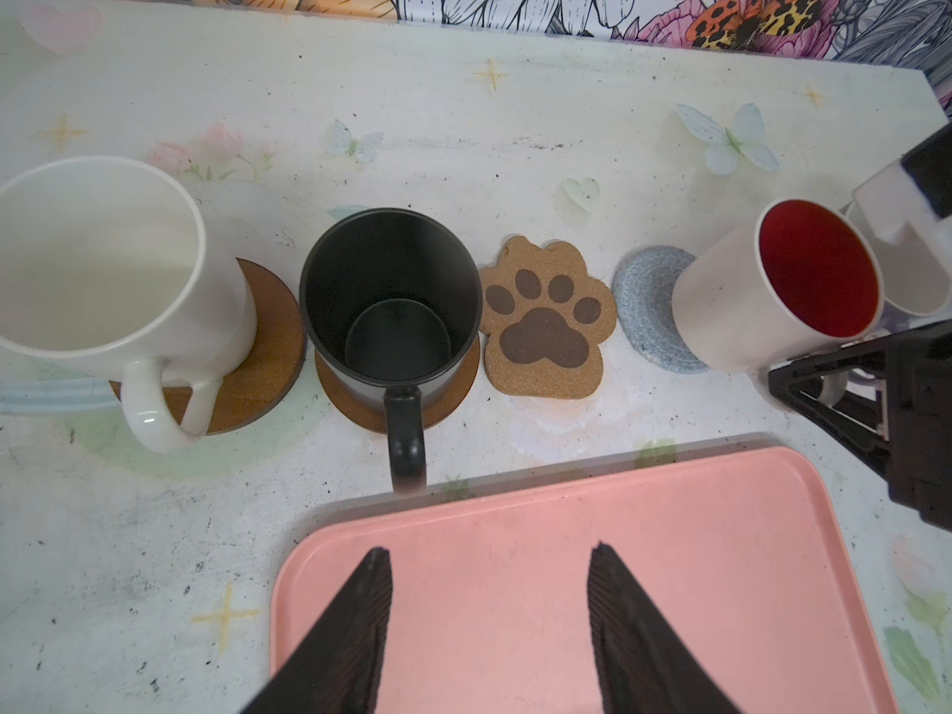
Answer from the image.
Question: What is the forward (approach-axis) distance from the jaw tips to the white mug located at (82, 260) (m)?
Answer: 0.120

Question: how far is the red-lined mug located at (722, 310) away from the gripper tips
Use m.
Answer: 0.214

Question: Left or right: which way must the jaws travel to line up with the grey-blue coaster located at (647, 301)?
Answer: right

Question: Side of the paw coaster located at (543, 322) with respect to the end effector: left or right?
Answer: right

Question: From the wrist cam's point of view, where is the white mug located at (82, 260) relative to the gripper's aim, horizontally and vertically (m)?
Answer: left by 0.190 / up by 0.037

Question: tcp to the paw coaster located at (543, 322) along the approach axis, how far
Use m.
Answer: 0.212

